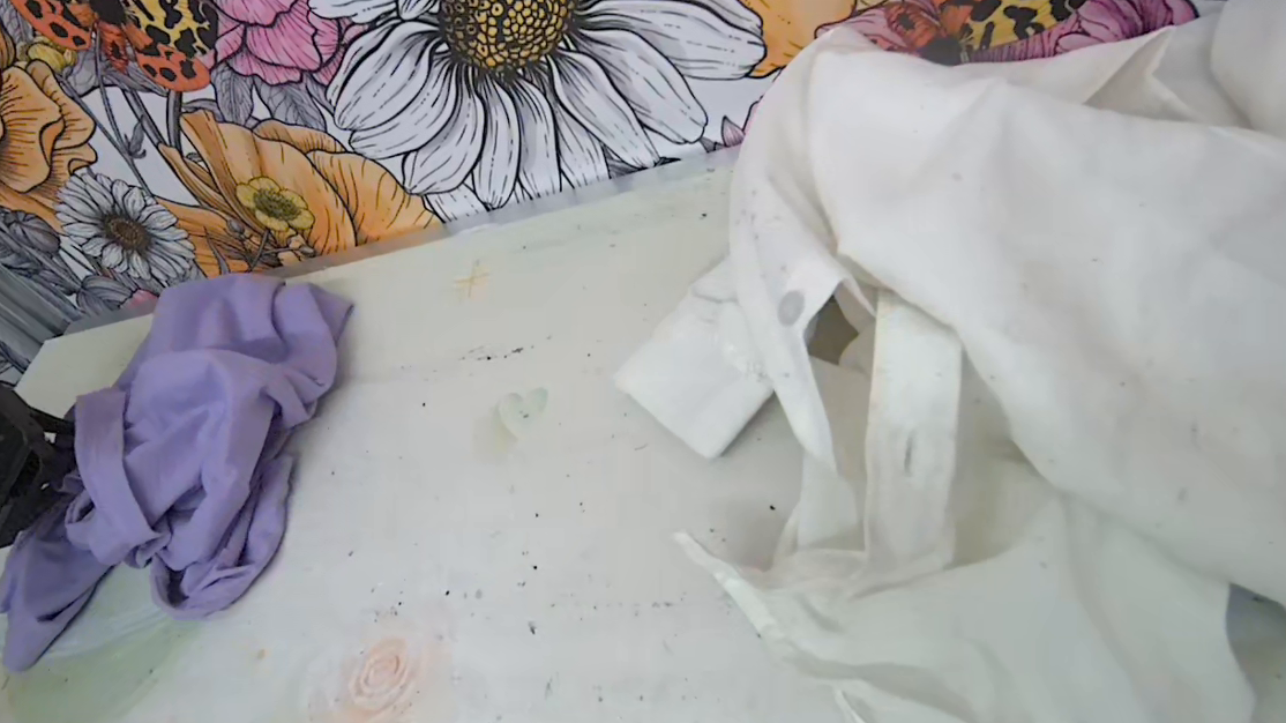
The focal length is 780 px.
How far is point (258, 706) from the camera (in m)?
0.420
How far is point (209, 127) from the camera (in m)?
0.616
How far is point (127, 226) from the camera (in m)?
0.717
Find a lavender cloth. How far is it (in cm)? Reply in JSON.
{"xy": [182, 481], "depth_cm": 47.4}
